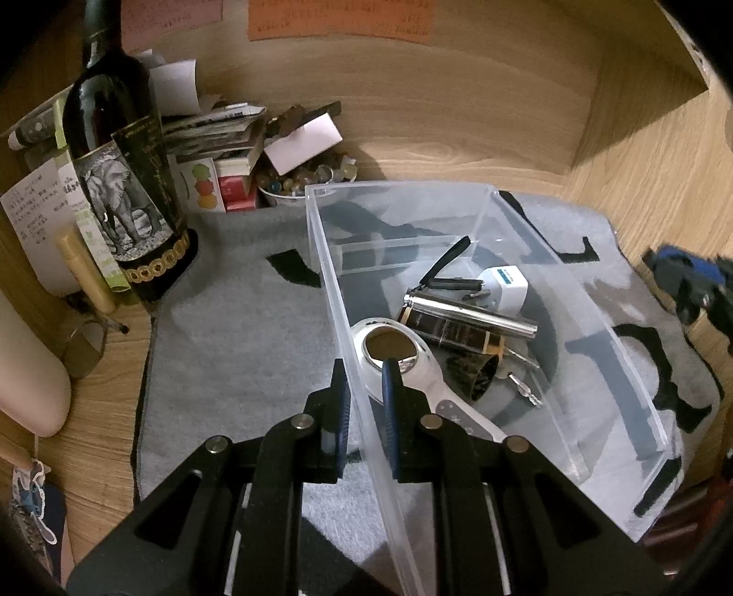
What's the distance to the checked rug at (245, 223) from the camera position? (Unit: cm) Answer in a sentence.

I can't find the checked rug in this picture.

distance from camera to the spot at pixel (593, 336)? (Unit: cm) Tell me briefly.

Roughly 13.5cm from the viewpoint.

